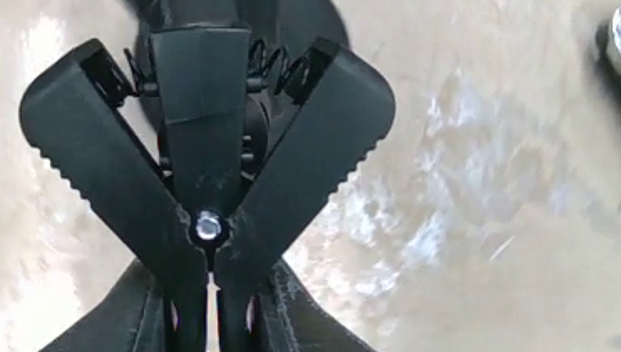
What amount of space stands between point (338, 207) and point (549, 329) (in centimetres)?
12.1

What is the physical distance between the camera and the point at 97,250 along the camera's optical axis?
0.367m

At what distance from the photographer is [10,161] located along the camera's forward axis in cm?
37.1

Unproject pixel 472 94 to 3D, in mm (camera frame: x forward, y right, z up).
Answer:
(398, 84, 43)

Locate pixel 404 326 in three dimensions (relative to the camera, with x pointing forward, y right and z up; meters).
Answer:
(0.374, 0.045, -0.075)

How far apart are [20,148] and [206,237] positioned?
0.297 meters

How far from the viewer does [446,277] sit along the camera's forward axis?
1.246ft

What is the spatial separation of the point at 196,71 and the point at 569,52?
13.25 inches

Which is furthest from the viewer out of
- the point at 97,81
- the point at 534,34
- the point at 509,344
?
the point at 534,34

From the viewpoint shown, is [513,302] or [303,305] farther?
[513,302]

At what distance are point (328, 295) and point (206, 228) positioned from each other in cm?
26.9

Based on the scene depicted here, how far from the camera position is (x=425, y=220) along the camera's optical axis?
384mm

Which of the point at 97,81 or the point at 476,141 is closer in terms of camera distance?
the point at 97,81

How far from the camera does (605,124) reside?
0.400m

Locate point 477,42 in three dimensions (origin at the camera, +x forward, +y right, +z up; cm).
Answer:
(40.3, 8.8, 7.1)

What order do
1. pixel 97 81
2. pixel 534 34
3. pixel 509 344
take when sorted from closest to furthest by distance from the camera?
pixel 97 81
pixel 509 344
pixel 534 34

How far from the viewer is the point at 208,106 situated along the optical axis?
0.112 metres

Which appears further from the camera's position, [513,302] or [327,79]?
[513,302]

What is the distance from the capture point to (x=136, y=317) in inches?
3.95

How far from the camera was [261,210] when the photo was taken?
0.359 ft

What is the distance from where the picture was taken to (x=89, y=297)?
363 millimetres

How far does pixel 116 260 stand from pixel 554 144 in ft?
0.774
